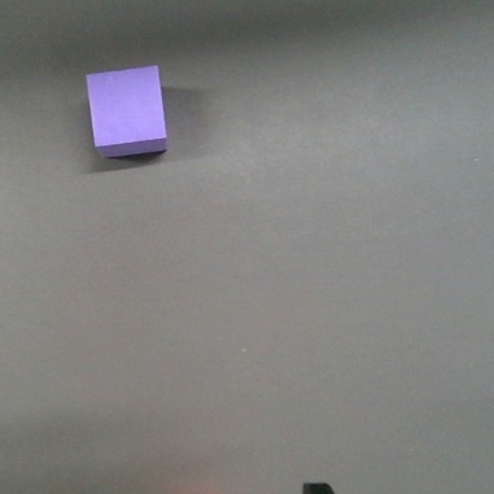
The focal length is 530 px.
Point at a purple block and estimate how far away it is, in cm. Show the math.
Location: (126, 103)
Edges: (121, 71), (132, 154)
Apparent size = √((132 − 121)² + (154 − 71)²) = 84 px
Real size ≈ 6.9 cm
Distance = focal length × real size / apparent size = 530 × 6.9 / 84 = 43.5 cm
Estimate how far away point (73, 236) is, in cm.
52.0
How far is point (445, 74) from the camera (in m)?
0.498
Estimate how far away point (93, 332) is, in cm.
53.3
